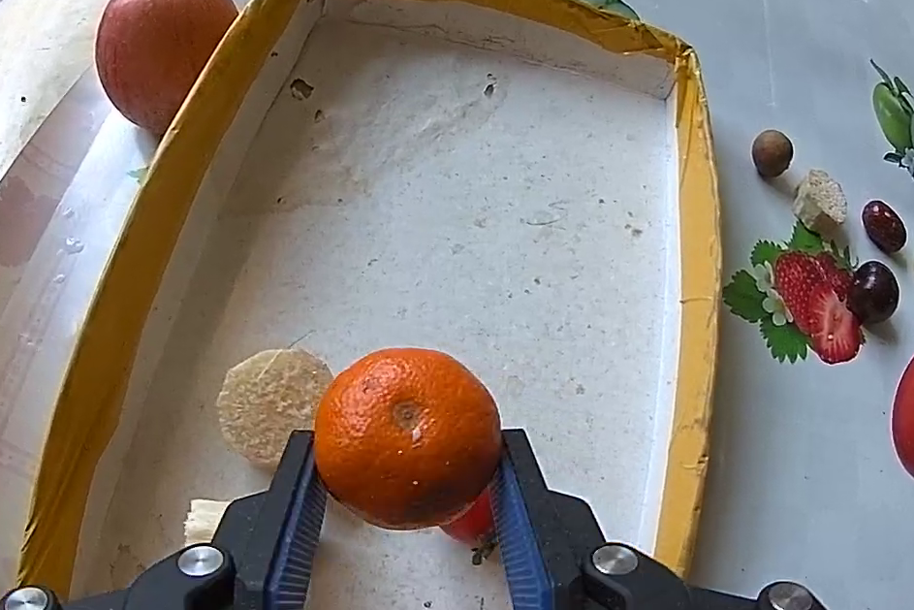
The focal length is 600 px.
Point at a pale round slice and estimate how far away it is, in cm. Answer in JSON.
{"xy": [267, 398], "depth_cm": 17.3}
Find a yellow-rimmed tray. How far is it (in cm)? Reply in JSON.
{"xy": [696, 279], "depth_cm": 19.8}
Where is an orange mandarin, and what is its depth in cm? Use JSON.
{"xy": [407, 434], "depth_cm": 10.1}
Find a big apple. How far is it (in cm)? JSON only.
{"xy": [160, 42], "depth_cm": 20.6}
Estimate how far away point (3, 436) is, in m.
0.183
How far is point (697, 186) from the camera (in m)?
0.212
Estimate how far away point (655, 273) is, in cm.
22.6
